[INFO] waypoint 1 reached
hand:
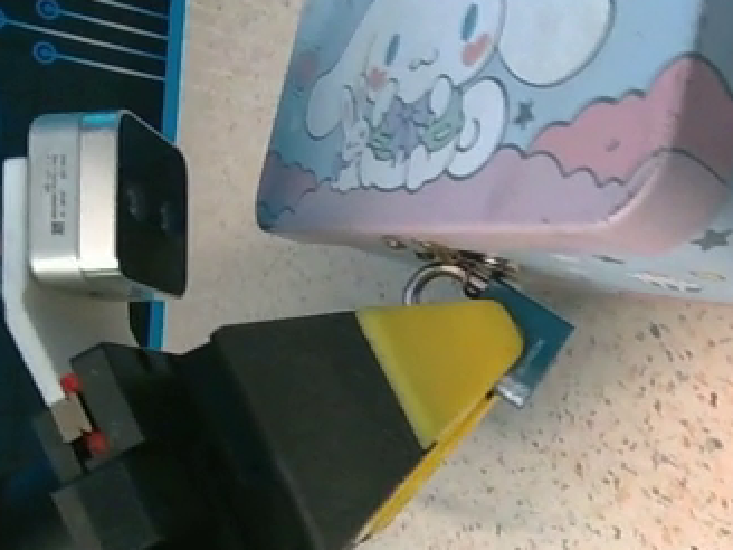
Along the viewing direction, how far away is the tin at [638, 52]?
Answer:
14.2 centimeters from the camera.
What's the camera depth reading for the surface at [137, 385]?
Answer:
19.4 centimeters or so.
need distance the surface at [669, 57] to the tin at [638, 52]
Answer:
That's roughly 0.7 centimeters.
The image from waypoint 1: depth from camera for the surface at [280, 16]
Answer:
54.8 centimeters or so.
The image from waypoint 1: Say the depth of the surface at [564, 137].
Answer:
The camera is 15.4 centimeters from the surface at [564, 137].
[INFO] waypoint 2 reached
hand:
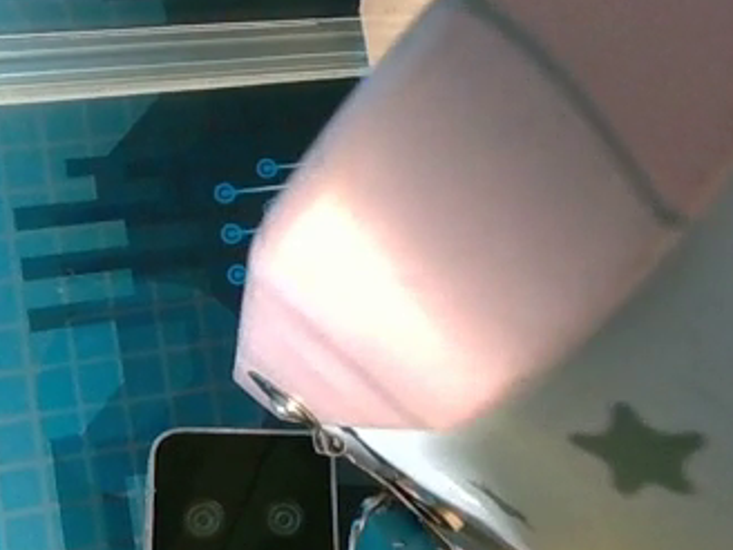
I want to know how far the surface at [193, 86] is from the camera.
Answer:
It's about 79.1 centimeters away.
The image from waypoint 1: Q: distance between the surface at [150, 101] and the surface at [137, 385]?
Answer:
It's about 65.0 centimeters.
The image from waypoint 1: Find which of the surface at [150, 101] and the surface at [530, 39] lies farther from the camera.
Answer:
The surface at [150, 101] is the farther one.
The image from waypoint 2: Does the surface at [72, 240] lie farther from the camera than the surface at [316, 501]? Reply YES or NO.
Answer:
YES
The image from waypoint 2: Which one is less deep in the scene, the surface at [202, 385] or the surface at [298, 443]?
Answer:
Looks like the surface at [298, 443].
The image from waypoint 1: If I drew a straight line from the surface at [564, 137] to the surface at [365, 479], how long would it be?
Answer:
I get 8.6 centimeters.
